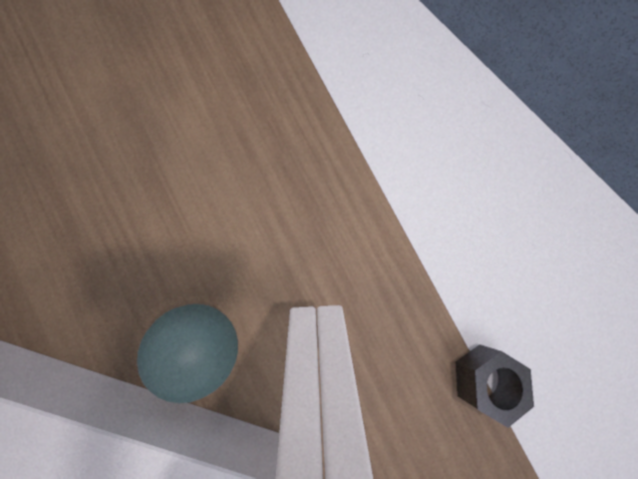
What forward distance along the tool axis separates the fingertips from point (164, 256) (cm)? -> Approximately 3.1 cm.
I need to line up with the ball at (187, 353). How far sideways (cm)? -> That's 4.9 cm to the left.
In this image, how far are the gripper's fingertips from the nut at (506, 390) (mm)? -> It's 116 mm.
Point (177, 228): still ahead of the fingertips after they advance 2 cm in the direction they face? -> Yes
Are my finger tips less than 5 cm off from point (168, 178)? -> No
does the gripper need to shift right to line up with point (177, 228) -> No
